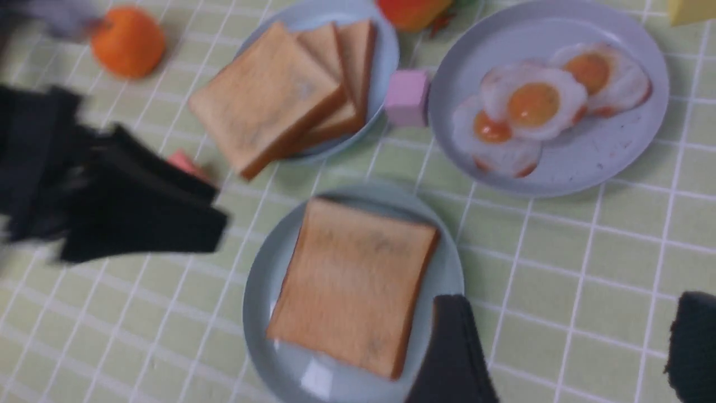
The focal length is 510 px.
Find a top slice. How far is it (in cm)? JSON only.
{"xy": [272, 94], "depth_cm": 46.2}
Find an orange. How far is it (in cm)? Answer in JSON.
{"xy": [127, 38], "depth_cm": 54.8}
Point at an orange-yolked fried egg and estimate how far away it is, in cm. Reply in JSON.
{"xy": [612, 77], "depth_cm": 41.6}
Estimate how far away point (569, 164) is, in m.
0.406
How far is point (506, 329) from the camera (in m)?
0.378
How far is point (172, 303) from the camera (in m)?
0.474
